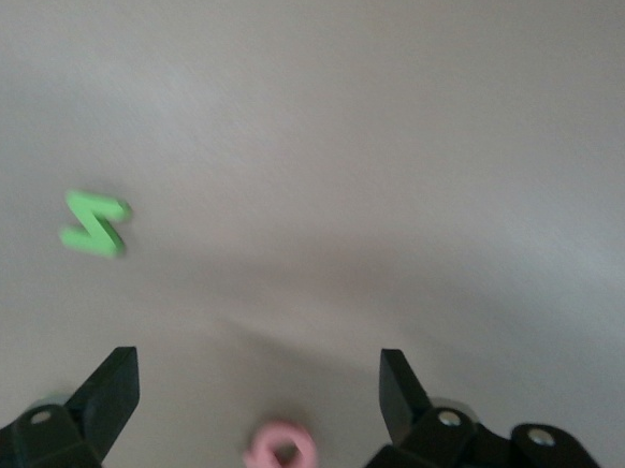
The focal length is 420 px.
lateral delta fingertips to the green zigzag letter at pixel <95, 222>
Roughly is fine. Write numbers in words. left: nine centimetres
